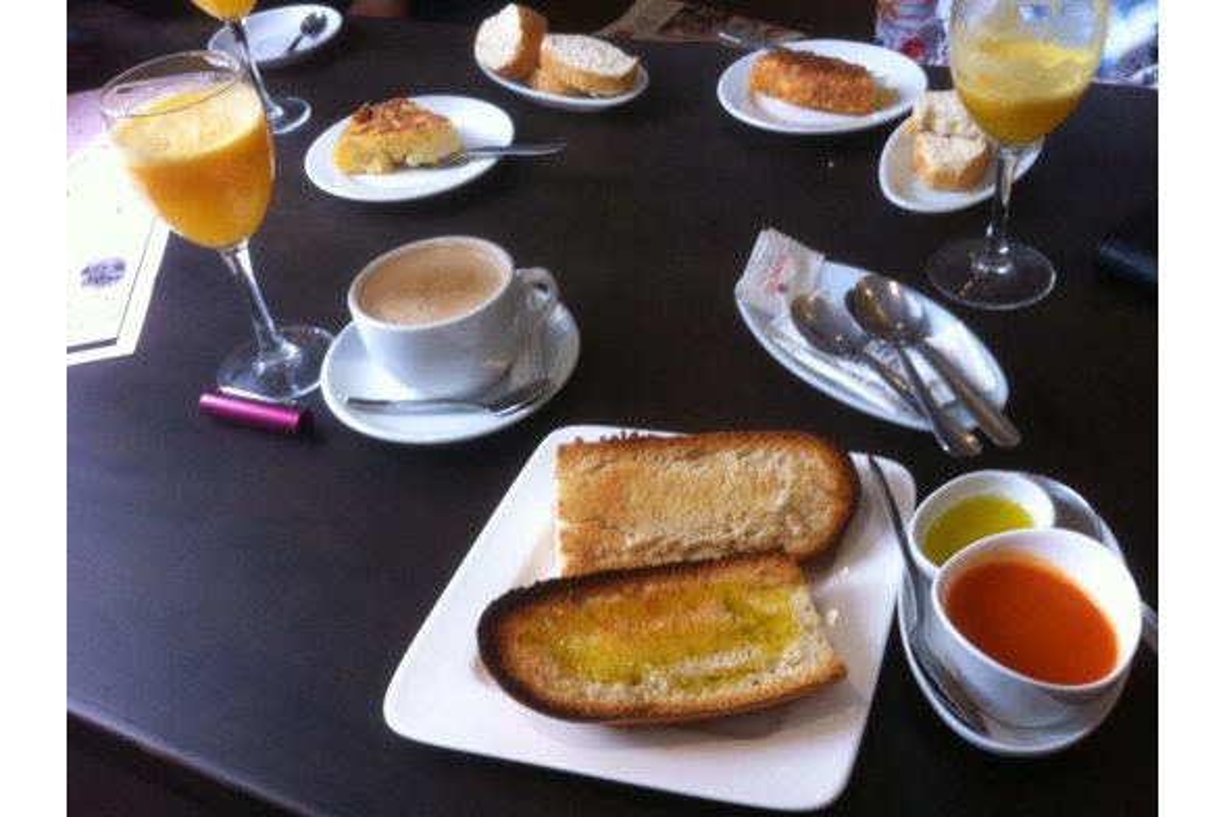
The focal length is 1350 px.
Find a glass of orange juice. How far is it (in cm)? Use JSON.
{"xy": [213, 194], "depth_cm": 71.5}
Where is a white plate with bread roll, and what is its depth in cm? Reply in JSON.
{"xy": [659, 751], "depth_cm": 53.7}
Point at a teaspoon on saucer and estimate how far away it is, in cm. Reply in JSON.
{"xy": [915, 624], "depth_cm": 56.4}
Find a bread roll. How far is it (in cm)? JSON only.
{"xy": [661, 640], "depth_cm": 56.9}
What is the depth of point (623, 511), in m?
0.626
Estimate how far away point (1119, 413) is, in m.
0.675
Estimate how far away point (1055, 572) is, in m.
0.548
